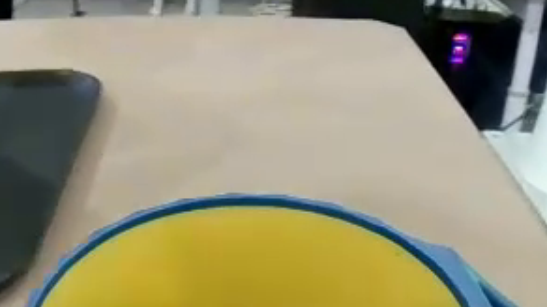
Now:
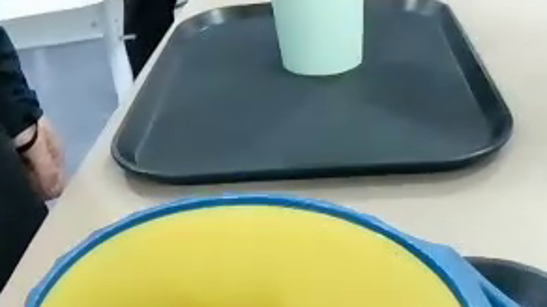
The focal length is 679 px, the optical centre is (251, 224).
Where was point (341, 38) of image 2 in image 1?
out of view
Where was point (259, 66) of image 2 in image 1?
out of view
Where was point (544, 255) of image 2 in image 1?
out of view
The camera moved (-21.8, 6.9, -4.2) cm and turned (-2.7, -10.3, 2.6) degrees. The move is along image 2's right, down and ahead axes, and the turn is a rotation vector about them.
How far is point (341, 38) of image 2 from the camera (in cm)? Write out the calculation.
Same point in image 1: out of view, so can't triangulate
Depth by eye ≈ 51.6 cm
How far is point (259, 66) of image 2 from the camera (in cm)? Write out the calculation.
Same point in image 1: out of view, so can't triangulate
Depth by eye ≈ 55.2 cm
